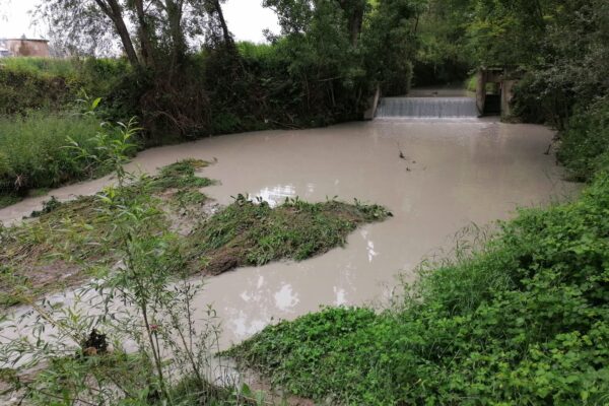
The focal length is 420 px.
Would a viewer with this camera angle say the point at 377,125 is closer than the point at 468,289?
No

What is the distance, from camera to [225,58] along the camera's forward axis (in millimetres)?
14195

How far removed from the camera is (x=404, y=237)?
5.54 meters

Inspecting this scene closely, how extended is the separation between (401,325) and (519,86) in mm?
9502

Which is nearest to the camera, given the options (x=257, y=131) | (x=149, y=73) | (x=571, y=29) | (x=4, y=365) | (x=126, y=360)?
(x=126, y=360)

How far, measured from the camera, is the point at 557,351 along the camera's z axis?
2320 millimetres

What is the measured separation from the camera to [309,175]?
29.1 feet

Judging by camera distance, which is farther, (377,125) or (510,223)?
(377,125)

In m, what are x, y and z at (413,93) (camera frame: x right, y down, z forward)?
(5.45, -5.45, 21.11)

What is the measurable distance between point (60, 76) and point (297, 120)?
742 cm

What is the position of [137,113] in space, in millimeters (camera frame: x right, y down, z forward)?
(-4800, -2582, 12156)

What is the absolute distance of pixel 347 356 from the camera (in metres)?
2.90

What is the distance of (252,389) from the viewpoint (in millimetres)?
2891

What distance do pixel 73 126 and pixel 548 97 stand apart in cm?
1042

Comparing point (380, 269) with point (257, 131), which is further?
point (257, 131)

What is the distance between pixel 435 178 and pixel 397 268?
3858 millimetres

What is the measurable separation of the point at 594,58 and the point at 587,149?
147 cm

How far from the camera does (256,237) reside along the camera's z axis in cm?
543

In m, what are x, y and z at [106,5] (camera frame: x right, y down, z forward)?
(-5.50, -5.47, 11.73)

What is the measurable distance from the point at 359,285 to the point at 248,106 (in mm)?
11376

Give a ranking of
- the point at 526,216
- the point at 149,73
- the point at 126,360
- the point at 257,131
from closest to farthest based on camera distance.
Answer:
the point at 126,360 < the point at 526,216 < the point at 149,73 < the point at 257,131

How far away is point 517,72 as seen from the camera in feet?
38.2

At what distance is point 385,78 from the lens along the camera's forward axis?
15188 millimetres
